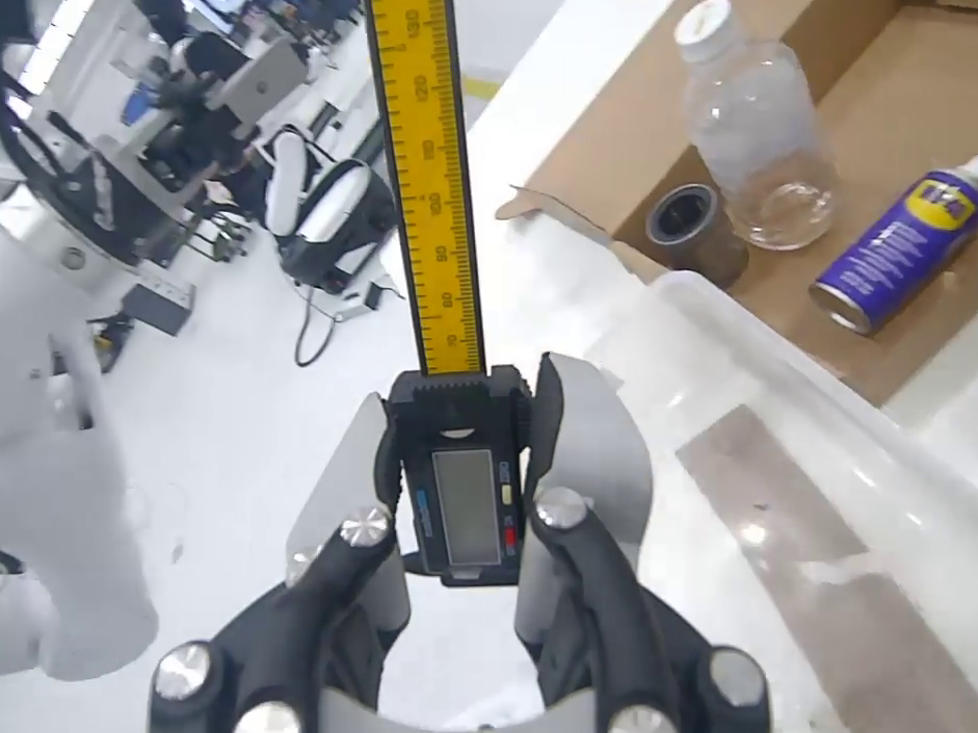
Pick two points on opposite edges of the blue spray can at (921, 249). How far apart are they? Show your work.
Actual size: about 4.6 cm
Edges: (885, 213), (942, 270)
Size in the image = sqrt((942 - 885)^2 + (270 - 213)^2) = 81 px
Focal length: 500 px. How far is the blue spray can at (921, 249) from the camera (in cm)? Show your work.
Depth = focal length * actual size / size in the image = 500 * 4.6 / 81 = 28.4 cm
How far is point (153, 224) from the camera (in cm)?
26.4
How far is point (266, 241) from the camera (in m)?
4.22
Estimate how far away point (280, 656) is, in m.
0.07
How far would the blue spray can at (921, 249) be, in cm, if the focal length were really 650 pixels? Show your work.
Depth = focal length * actual size / size in the image = 650 * 4.6 / 81 = 36.9 cm
